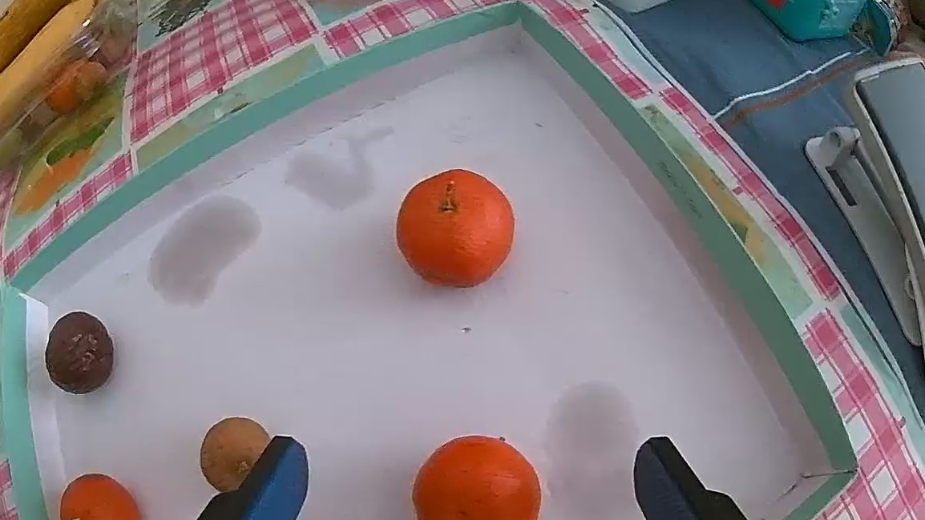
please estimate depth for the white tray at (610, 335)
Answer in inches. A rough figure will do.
6 in

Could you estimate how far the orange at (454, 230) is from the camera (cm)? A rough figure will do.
15 cm

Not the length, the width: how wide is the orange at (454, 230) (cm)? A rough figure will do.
4 cm

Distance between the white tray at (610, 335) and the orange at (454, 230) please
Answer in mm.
64 mm

